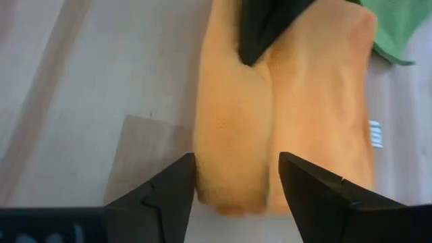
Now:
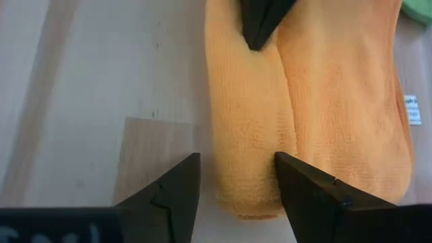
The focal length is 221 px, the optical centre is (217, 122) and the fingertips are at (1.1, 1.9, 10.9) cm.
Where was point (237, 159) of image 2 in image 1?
[223, 162]
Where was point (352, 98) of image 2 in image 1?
[326, 118]
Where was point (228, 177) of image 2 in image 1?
[214, 178]
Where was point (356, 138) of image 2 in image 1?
[327, 154]
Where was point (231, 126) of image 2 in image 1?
[220, 131]
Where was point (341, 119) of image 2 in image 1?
[315, 135]
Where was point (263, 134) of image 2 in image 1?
[248, 142]
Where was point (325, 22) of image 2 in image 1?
[309, 52]
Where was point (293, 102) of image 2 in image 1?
[277, 116]
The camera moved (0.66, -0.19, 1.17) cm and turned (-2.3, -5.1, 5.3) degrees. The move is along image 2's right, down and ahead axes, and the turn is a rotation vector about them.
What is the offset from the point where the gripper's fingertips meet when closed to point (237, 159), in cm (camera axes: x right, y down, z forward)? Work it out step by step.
In image 1: (223, 162)
Lens distortion: small
Corrected for the turn = (223, 162) rotated by (2.3, 5.1, -5.3) degrees = (246, 152)
Parallax in x = 246 - 237 = 9 px, too small to triangulate
Depth by eye: about 10.7 cm
Right of the camera = (x - centre x) * depth / focal length = (237 - 217) * 10.7 / 221 = 1.0 cm
Down from the camera = (y - centre y) * depth / focal length = (159 - 122) * 10.7 / 221 = 1.8 cm
From the fingertips = (right, down, depth) - fingertips = (1.0, 1.8, 10.7) - (1.1, 1.9, 10.9) = (-0.1, -0.1, -0.2) cm
Would the fingertips close on that exact spot? yes
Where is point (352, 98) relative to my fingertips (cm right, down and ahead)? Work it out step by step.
In image 1: (326, 118)
Lens distortion: small
Corrected for the turn = (326, 118) rotated by (2.3, 5.1, -5.3) degrees = (351, 97)
Parallax in x = 351 - 352 = -1 px, too small to triangulate
Depth by eye: about 14.2 cm
Right of the camera = (x - centre x) * depth / focal length = (352 - 217) * 14.2 / 221 = 8.7 cm
Down from the camera = (y - centre y) * depth / focal length = (98 - 122) * 14.2 / 221 = -1.5 cm
From the fingertips = (right, down, depth) - fingertips = (8.7, -1.5, 14.2) - (1.1, 1.9, 10.9) = (7.6, -3.4, 3.3) cm
Would the fingertips close on that exact spot? no
